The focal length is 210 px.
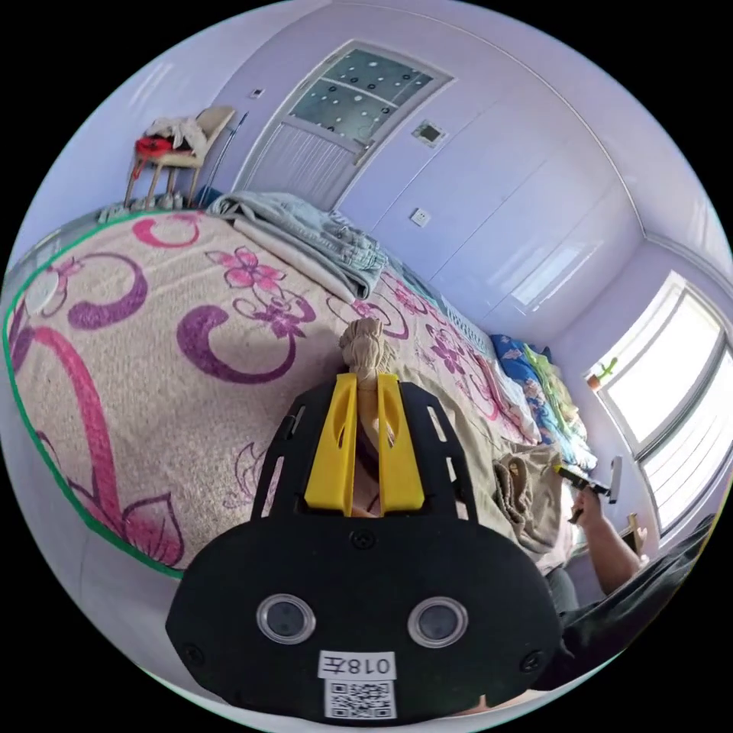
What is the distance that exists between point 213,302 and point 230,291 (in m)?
0.05

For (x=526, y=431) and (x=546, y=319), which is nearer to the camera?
(x=526, y=431)

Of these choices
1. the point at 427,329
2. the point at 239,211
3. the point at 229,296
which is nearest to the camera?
the point at 229,296

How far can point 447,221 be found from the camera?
1.44m

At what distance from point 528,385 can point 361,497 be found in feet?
5.10

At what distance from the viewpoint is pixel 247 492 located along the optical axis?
15.3cm

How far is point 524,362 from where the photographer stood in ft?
4.83

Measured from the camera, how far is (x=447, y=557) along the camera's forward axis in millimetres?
41

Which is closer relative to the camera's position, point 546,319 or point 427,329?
point 427,329

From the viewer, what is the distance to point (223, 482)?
14.4 centimetres

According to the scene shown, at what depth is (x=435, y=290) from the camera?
5.496 ft

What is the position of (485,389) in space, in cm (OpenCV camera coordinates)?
(52.0, 7.7, 87.4)

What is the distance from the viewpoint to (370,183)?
1328 millimetres

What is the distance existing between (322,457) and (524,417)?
104.5cm

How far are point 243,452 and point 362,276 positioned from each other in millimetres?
472

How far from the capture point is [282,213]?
40.2 centimetres

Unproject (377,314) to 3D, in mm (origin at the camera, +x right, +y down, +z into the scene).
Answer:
(26, -169, 615)
